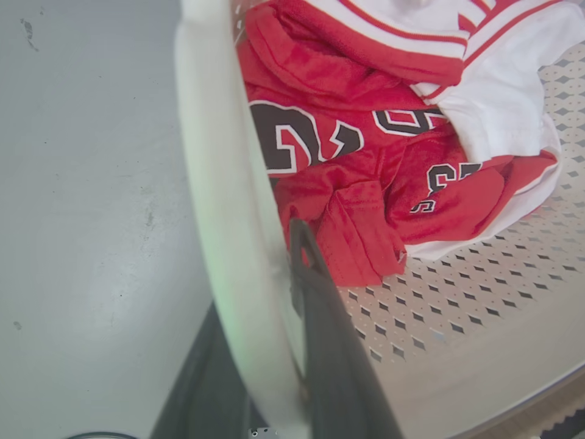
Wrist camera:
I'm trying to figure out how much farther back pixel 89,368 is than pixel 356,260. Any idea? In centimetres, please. 8 cm
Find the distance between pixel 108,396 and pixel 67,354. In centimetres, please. 6 cm
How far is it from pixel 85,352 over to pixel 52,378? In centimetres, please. 5 cm
